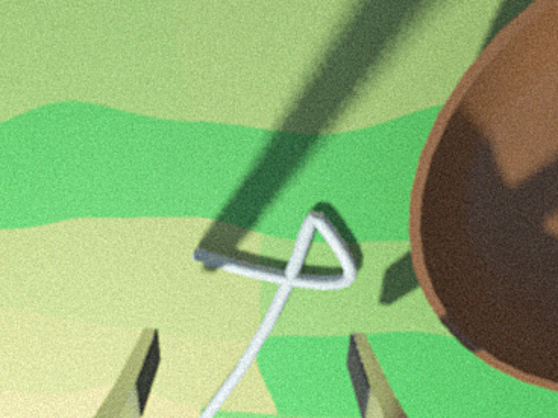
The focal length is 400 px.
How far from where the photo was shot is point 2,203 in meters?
0.160

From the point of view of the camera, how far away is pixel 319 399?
179 mm

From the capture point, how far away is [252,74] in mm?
137

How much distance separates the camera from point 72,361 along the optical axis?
183mm

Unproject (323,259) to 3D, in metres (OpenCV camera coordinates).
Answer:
(0.017, 0.020, 0.157)

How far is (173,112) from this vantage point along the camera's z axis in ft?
0.469

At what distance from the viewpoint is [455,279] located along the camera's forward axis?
134mm

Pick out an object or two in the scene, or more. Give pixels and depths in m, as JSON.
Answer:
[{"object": "bowl", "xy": [546, 191], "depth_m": 0.138}]

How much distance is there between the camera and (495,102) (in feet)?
0.413

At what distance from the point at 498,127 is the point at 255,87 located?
3.17 inches

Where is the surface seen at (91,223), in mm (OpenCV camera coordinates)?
(-78, 6, 159)

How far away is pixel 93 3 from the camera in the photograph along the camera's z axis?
0.438 ft
